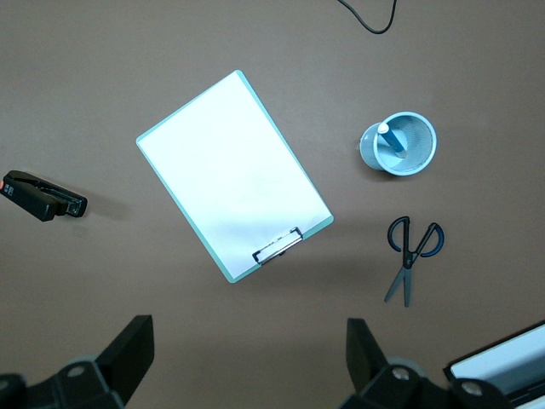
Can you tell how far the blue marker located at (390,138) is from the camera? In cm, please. ~47.6 centimeters
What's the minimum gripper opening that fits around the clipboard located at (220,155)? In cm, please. ~22.1 centimeters
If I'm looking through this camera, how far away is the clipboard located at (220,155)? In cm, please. ~57.8 centimeters
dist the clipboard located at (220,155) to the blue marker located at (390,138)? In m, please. ~0.282 meters
